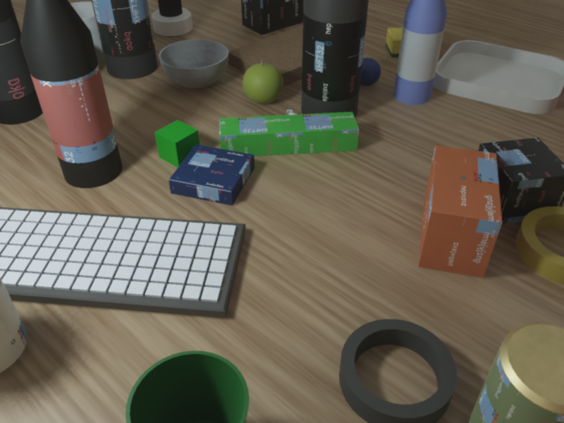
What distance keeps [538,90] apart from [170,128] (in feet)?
1.964

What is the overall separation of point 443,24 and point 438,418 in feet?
1.859

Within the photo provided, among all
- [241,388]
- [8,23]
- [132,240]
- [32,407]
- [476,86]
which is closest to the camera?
[241,388]

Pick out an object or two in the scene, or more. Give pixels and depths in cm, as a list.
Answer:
- box [290,134]: 74.1 cm

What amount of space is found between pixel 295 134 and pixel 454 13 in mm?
634

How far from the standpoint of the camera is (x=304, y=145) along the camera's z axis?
0.755 metres

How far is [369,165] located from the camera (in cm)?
74.3

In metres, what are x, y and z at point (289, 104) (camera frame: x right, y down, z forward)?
(0.012, -0.170, 0.868)

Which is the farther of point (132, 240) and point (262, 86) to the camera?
point (262, 86)

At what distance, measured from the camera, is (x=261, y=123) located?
29.77 inches

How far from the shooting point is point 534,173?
0.617 metres

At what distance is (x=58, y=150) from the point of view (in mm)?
677

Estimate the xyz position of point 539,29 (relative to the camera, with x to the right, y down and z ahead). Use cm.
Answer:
(51.7, -36.6, 109.7)

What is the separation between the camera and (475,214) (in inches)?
21.27

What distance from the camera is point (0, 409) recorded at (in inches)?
18.50

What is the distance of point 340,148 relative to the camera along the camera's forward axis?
763 mm

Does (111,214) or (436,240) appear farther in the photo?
(111,214)

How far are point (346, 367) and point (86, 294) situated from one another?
26.9 centimetres
